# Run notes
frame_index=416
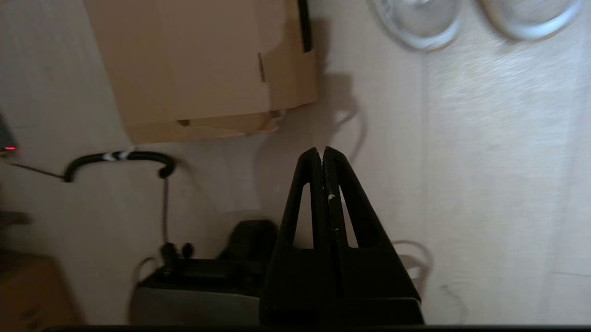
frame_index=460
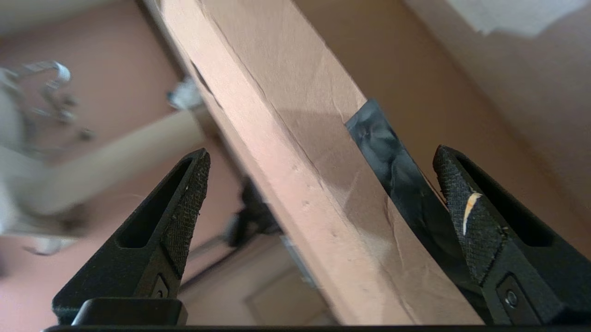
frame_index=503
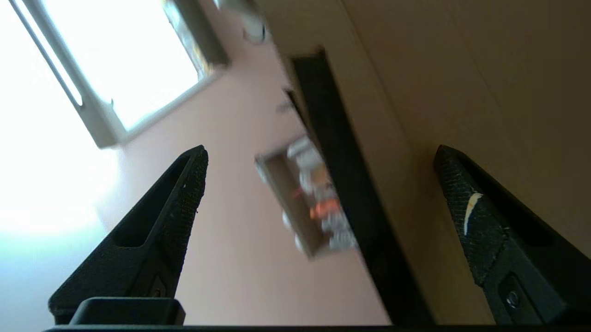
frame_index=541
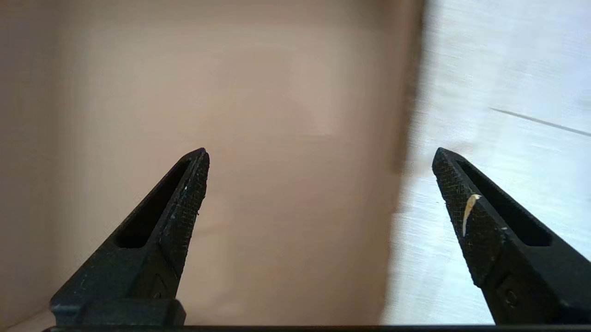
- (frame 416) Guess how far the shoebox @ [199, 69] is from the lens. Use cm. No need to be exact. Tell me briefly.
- Depth: 46 cm.
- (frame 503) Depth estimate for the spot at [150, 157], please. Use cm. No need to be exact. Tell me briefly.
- 170 cm.
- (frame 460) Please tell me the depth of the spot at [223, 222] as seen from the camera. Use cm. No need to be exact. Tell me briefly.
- Looks like 145 cm.
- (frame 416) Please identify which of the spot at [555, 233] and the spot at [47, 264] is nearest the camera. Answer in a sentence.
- Pretty sure it's the spot at [555, 233].
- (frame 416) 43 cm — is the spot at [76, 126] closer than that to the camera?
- No.
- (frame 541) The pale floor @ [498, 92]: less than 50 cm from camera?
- Yes.
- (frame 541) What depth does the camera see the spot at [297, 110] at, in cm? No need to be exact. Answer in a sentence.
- It's 25 cm away.
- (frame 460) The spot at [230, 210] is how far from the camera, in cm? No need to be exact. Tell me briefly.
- 147 cm or so.
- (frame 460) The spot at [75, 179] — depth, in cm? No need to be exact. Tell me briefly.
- Somewhere near 111 cm.
